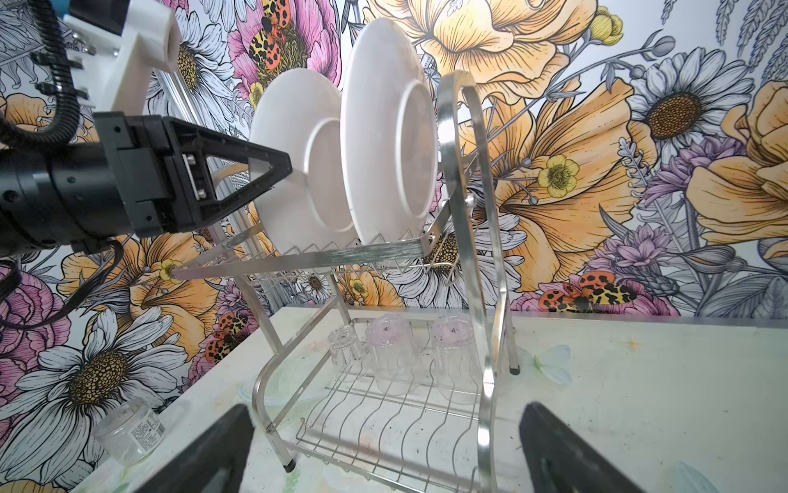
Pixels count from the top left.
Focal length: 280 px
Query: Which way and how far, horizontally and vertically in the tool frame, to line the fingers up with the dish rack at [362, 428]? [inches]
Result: 1.4 in to the left, 13.6 in down.
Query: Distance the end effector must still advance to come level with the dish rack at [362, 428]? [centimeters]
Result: 22.8 cm.
